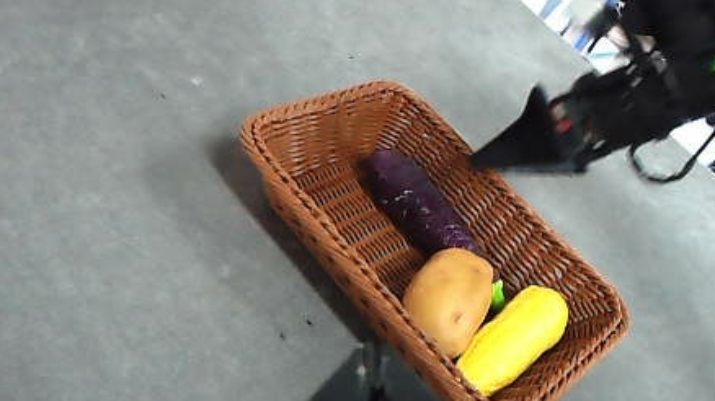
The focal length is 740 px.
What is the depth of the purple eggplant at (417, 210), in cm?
61.2
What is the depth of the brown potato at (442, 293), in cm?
50.9
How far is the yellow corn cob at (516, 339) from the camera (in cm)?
50.6
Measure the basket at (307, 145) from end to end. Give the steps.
Real size ≈ 28.4 cm
Edge pixels: (287, 102), (569, 384)
Size in the image = √((569 − 287)² + (384 − 102)²) = 399 px
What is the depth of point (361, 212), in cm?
60.3
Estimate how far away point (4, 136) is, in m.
0.524
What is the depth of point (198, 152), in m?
0.589
